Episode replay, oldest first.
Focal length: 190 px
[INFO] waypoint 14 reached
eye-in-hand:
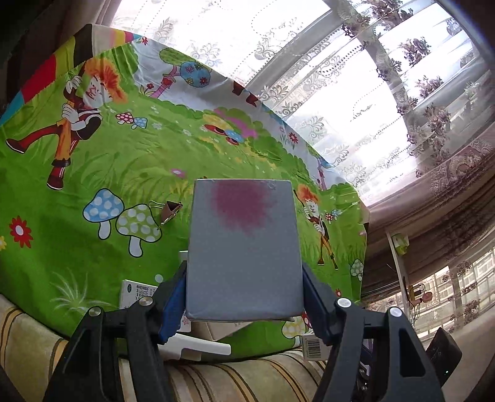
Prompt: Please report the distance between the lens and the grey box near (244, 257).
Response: 10.4 cm.

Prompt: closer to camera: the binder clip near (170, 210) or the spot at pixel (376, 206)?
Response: The binder clip near (170, 210).

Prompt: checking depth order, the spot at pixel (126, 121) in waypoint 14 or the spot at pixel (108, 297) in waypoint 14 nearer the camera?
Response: The spot at pixel (108, 297) in waypoint 14.

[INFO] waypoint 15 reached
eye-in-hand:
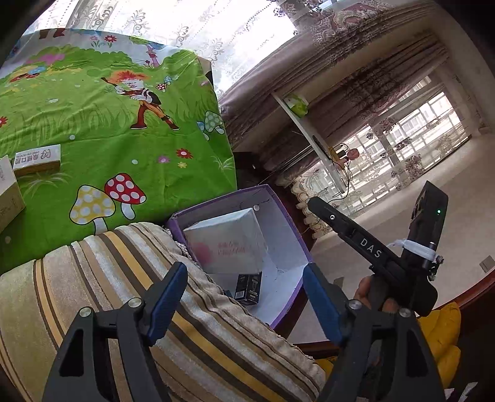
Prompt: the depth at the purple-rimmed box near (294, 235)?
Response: 49.4 cm.

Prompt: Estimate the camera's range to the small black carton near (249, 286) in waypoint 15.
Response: 40.4 cm.

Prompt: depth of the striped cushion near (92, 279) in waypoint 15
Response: 10.6 cm.

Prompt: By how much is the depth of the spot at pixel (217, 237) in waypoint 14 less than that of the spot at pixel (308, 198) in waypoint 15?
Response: 163.5 cm.

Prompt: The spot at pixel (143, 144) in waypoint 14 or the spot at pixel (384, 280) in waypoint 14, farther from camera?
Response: The spot at pixel (384, 280) in waypoint 14.

